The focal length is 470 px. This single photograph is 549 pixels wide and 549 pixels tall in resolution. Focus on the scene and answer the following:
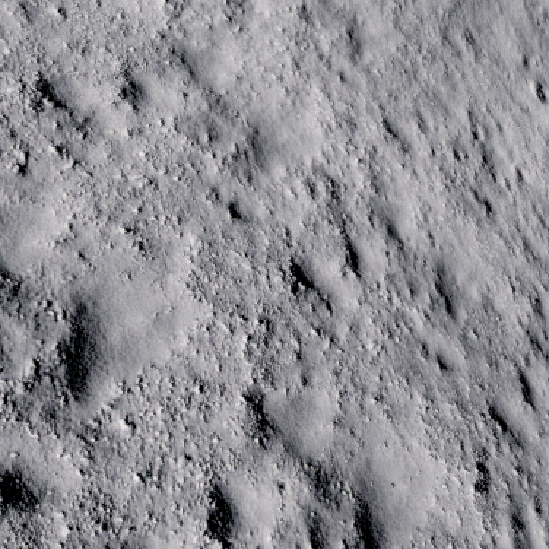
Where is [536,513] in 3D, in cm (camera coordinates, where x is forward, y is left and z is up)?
(697, -421, -384)

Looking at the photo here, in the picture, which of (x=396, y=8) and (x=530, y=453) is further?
(x=396, y=8)

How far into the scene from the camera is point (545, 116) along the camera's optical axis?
1199cm

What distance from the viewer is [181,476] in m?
5.42

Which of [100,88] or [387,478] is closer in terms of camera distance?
[387,478]

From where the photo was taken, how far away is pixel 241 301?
257 inches

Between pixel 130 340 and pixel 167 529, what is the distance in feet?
6.80

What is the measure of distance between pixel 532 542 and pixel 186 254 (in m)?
6.76

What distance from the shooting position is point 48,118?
21.4 ft

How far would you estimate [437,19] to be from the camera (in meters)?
11.3

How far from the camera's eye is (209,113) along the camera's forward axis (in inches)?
299

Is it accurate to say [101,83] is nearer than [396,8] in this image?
Yes

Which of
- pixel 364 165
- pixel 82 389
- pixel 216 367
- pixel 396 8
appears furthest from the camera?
pixel 396 8

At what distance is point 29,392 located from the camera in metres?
5.25

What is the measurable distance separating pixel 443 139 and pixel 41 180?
302 inches

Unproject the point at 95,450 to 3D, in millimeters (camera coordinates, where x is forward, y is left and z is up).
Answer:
(5239, 1806, -1828)

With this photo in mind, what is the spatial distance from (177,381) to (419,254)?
479 cm

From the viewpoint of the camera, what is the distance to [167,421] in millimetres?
5589

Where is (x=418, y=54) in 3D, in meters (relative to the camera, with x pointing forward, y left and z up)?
(10.53, -3.40, 5.17)

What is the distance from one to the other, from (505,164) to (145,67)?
8124 mm

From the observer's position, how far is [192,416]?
5.70 meters

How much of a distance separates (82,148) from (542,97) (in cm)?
1209

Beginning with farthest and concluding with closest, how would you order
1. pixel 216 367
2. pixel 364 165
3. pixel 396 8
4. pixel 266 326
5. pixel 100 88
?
pixel 396 8 > pixel 364 165 > pixel 100 88 > pixel 266 326 > pixel 216 367
